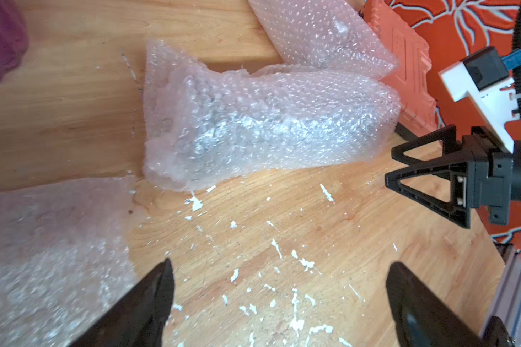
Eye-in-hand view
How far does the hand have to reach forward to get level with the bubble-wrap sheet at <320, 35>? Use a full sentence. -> Along the gripper's pointing direction, the bubble-wrap sheet at <320, 35> lies ahead of the fingertips by 10.6 inches.
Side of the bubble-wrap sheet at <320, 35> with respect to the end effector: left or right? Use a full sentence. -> For alignment with the bubble-wrap sheet at <320, 35>, the direction of travel is right.
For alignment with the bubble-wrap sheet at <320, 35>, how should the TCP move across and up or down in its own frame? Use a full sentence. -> It's 1.9 inches right and 2.4 inches up in the gripper's frame.
